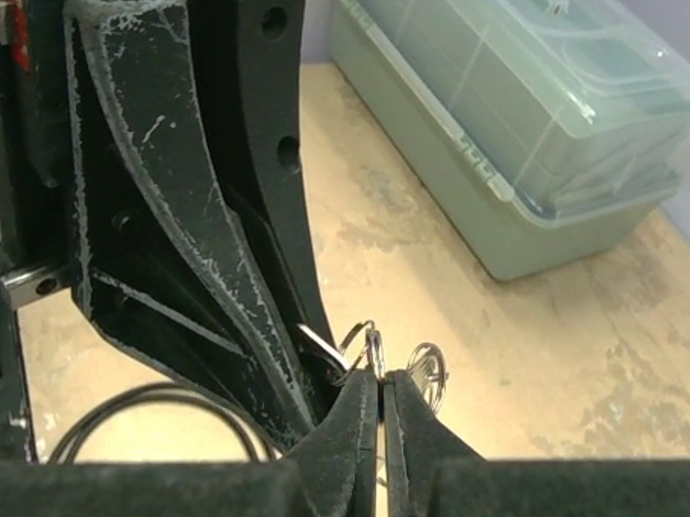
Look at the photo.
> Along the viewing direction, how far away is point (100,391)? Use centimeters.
50.7
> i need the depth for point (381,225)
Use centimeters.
67.5
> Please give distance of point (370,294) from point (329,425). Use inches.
20.3
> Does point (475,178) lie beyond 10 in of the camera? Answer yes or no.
yes
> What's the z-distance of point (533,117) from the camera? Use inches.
21.5
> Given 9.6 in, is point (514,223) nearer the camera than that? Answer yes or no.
no
